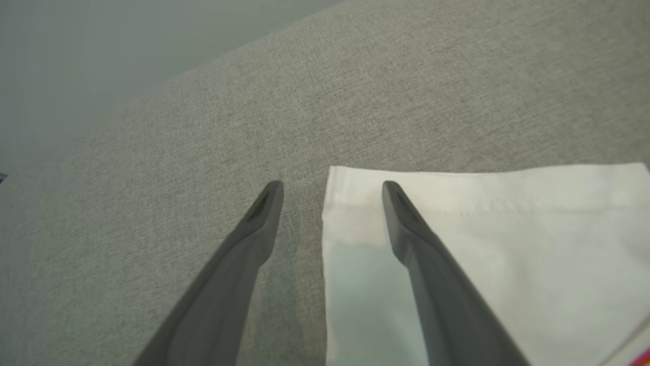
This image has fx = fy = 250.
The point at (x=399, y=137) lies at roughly 5.2 inches from the camera.
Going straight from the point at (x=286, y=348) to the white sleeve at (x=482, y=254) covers 3.6 inches.
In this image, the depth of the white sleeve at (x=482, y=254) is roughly 3.9 inches.
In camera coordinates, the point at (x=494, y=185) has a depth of 4.2 inches.
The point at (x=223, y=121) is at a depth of 6.4 inches.
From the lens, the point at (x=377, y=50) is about 6.3 inches away.
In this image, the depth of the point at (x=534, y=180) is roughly 4.1 inches.
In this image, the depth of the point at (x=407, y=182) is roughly 4.8 inches.
